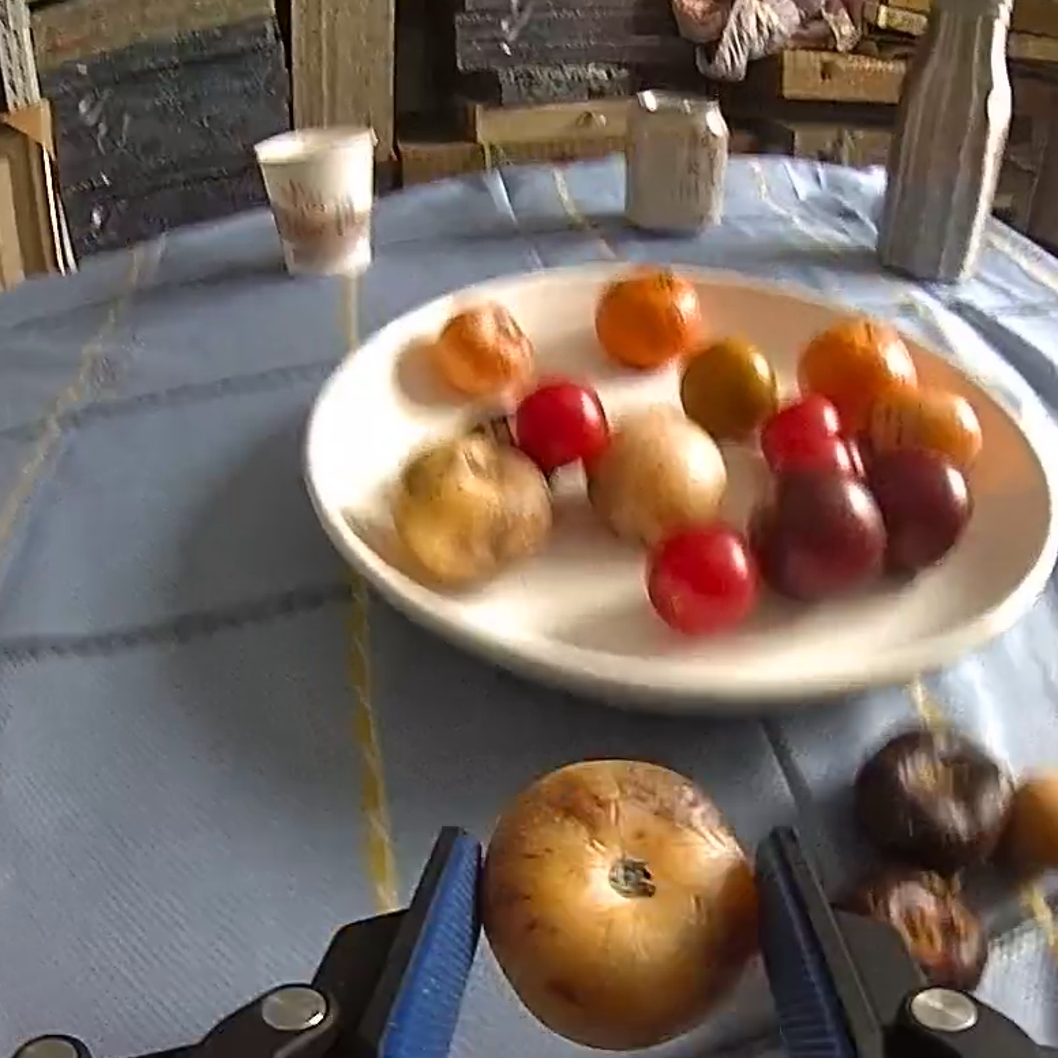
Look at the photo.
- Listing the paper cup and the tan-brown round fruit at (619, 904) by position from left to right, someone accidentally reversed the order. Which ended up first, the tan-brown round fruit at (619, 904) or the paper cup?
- The tan-brown round fruit
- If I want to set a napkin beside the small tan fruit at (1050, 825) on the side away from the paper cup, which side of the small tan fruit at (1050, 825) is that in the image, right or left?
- Right
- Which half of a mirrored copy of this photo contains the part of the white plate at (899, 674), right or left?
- Left
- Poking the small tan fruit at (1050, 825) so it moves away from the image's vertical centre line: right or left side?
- Left
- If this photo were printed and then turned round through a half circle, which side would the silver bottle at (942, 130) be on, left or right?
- Left
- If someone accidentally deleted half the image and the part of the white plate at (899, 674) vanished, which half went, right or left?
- Right
